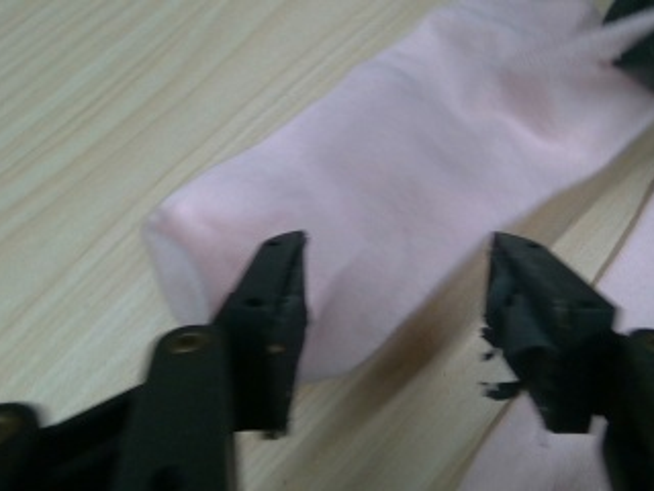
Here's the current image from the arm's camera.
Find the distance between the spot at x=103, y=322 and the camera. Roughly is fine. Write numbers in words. fourteen centimetres
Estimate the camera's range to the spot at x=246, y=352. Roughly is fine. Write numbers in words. seven centimetres
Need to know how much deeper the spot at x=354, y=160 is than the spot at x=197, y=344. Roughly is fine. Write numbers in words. six centimetres
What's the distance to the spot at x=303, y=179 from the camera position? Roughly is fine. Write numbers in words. thirteen centimetres
